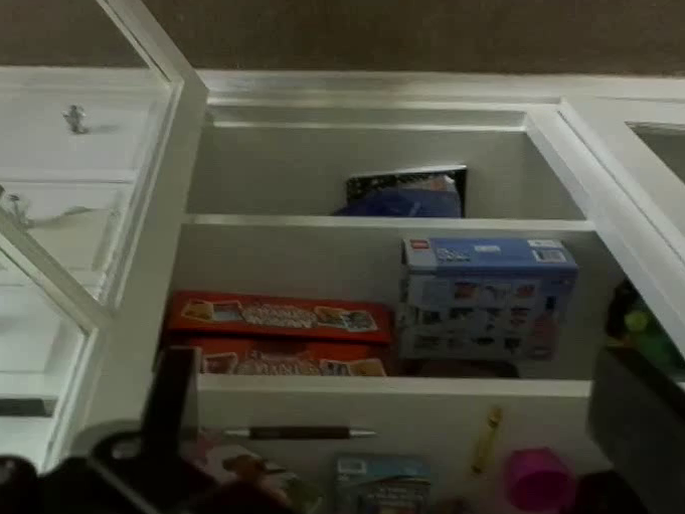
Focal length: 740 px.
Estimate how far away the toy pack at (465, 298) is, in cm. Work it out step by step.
True span ≈ 19.9 cm
Edges: (401, 297), (568, 300)
Span in pixels = √((568 - 401)² + (300 - 297)²) = 167 px
Depth = focal length × true span / span in pixels = 740 × 19.9 / 167 = 88.2 cm
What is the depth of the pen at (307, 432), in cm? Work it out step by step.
True span ≈ 14.1 cm
Edges: (223, 431), (376, 434)
Span in pixels = √((376 - 223)² + (434 - 431)²) = 153 px
Depth = focal length × true span / span in pixels = 740 × 14.1 / 153 = 68.2 cm
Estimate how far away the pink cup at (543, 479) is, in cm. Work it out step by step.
True span ≈ 5.9 cm
Edges: (504, 482), (572, 478)
Span in pixels = √((572 - 504)² + (482 - 478)²) = 68 px
Depth = focal length × true span / span in pixels = 740 × 5.9 / 68 = 64.2 cm
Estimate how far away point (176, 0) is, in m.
1.148
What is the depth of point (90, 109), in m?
1.046
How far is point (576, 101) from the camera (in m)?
1.095
